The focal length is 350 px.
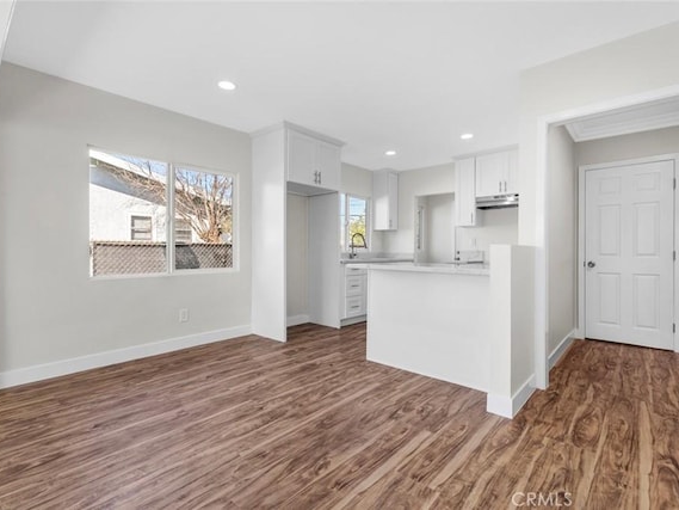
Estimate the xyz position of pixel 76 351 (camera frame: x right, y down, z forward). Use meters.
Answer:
(-2.35, 0.87, 3.15)

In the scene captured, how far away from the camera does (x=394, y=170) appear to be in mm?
6533

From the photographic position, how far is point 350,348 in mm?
4049

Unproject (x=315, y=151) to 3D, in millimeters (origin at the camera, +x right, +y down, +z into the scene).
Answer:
(-309, -1327, 4532)

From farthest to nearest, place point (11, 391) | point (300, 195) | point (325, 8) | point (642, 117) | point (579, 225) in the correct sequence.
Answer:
point (300, 195) → point (579, 225) → point (642, 117) → point (11, 391) → point (325, 8)

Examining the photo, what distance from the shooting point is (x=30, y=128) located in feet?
9.53

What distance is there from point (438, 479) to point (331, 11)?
2.67 m

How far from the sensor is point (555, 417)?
93.6 inches

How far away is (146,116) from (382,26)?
260 cm

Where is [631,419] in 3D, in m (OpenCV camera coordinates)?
(1.91, 1.08, 2.34)

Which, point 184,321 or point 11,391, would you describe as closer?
point 11,391

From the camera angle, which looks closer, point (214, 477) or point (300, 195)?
point (214, 477)

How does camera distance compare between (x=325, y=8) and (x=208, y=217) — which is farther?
(x=208, y=217)

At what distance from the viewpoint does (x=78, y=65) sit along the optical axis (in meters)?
2.83

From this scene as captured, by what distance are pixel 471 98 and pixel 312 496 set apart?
3.50 m

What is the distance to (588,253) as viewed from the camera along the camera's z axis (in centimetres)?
440

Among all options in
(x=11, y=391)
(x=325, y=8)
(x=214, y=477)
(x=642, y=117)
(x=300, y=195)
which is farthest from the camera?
(x=300, y=195)

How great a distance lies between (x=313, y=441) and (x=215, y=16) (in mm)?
2666

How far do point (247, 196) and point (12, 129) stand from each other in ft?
7.35

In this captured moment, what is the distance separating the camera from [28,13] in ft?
7.26

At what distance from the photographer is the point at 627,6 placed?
7.06ft

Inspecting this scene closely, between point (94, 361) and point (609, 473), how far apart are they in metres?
3.88

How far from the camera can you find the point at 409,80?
308cm
